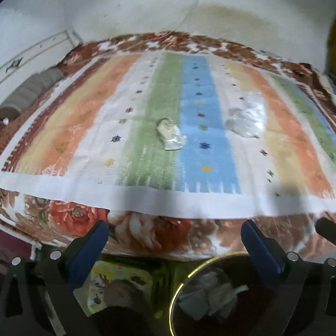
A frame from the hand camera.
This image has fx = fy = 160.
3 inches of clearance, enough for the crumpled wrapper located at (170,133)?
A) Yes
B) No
A
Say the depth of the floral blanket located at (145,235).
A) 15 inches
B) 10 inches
B
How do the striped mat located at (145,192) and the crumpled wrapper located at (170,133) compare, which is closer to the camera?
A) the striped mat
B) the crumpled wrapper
A
